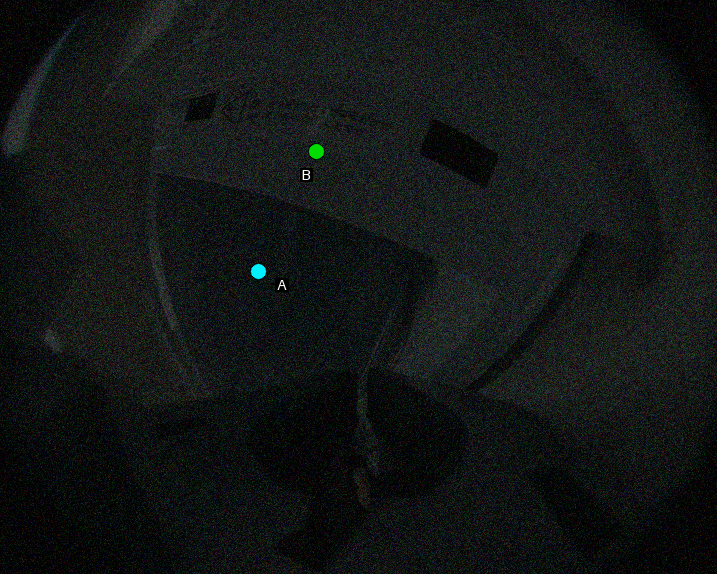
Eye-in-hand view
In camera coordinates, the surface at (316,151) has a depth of 4.1 centimeters.
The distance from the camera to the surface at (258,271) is 24.2 centimeters.
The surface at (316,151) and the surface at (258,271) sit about 24.8 centimeters from each other.
